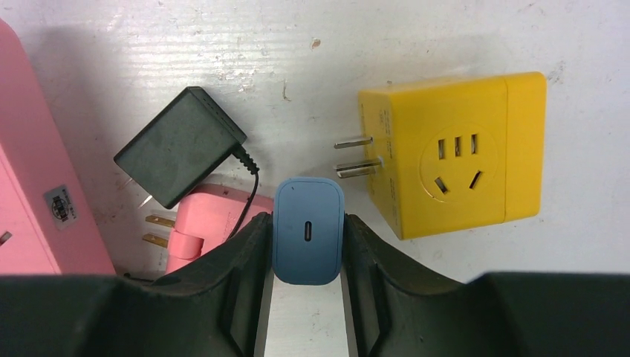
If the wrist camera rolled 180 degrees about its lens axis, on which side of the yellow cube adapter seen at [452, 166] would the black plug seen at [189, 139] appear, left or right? right
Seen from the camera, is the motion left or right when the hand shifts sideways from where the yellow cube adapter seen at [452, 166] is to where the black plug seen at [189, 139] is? left
